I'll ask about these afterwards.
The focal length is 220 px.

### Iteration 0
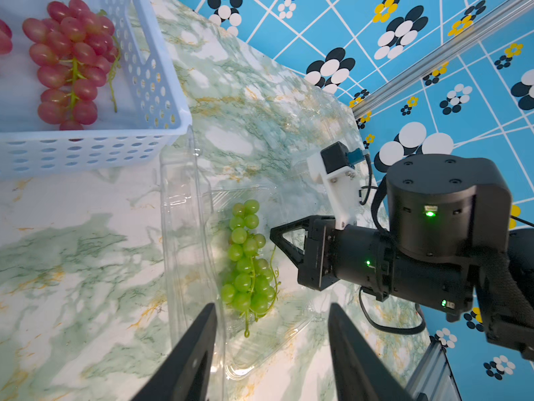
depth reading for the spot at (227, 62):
0.416 m.
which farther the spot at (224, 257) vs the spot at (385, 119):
The spot at (385, 119).
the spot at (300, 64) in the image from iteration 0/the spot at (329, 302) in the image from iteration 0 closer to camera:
The spot at (329, 302) in the image from iteration 0.

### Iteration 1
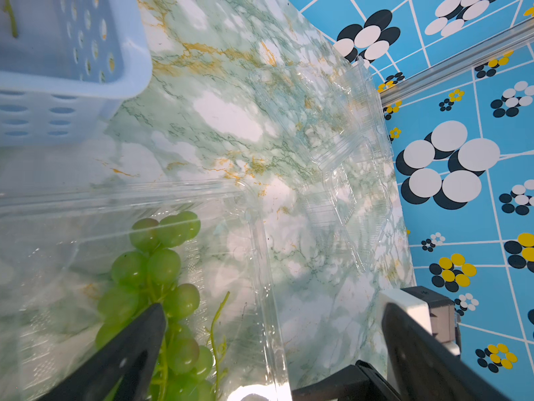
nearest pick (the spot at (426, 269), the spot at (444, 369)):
The spot at (444, 369).
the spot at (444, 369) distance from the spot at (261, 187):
0.205 m.
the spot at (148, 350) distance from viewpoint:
0.090 m.

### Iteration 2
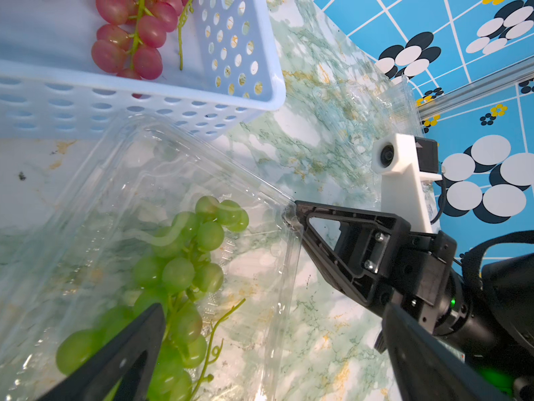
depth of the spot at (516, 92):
0.579 m.
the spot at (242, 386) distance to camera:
0.192 m.
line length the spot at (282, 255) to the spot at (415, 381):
0.165 m.
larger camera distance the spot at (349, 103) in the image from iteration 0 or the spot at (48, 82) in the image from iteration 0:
The spot at (349, 103) in the image from iteration 0.
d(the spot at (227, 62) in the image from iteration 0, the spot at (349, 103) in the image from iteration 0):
0.560 m.
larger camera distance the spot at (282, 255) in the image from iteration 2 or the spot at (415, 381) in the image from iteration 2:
The spot at (282, 255) in the image from iteration 2.
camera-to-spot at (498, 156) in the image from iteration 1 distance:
0.541 m.
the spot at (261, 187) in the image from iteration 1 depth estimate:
0.253 m.
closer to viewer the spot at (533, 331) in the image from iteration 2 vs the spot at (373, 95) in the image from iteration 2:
The spot at (533, 331) in the image from iteration 2.
